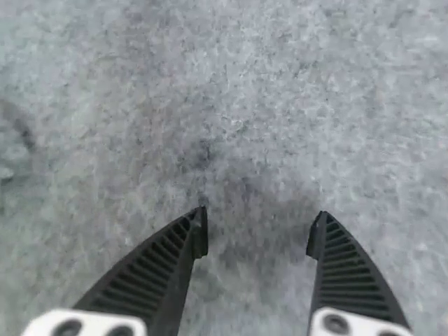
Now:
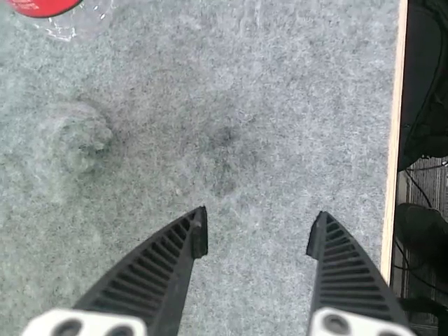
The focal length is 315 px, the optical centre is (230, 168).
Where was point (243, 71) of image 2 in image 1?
[229, 57]
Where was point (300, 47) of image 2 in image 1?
[312, 19]
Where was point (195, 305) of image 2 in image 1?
out of view
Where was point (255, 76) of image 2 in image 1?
[246, 63]
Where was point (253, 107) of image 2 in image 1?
[244, 109]
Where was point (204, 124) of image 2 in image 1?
[169, 136]
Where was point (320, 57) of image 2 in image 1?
[343, 33]
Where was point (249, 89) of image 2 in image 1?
[237, 82]
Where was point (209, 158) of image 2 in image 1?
[177, 187]
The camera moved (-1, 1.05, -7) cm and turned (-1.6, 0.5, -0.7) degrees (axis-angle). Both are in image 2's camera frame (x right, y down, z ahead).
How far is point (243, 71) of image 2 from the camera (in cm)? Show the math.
Match in image 1: (229, 57)
Lens distortion: small
Without the rotation = (229, 57) rotated by (1.6, -0.5, 0.7) degrees = (228, 47)
Parallax in y = 47 - 71 = -24 px
Pixels from centre = 47 - 168 = -121 px
Depth = (focal length × move down - pixels from centre × move ahead) / parallax = (315 × 1.05 - (-121) × (-7)) / (-24) = (330.75 - 847) / (-24) = -516.25 / (-24) = 21.5 cm
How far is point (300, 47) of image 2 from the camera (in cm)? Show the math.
Match in image 1: (312, 19)
Lens distortion: small
Without the rotation = (312, 19) rotated by (1.6, -0.5, 0.7) degrees = (312, 9)
Parallax in y = 9 - 47 = -38 px
Pixels from centre = 9 - 168 = -159 px
Depth = (focal length × move down - pixels from centre × move ahead) / parallax = (315 × 1.05 - (-159) × (-7)) / (-38) = (330.75 - 1113) / (-38) = -782.25 / (-38) = 20.6 cm
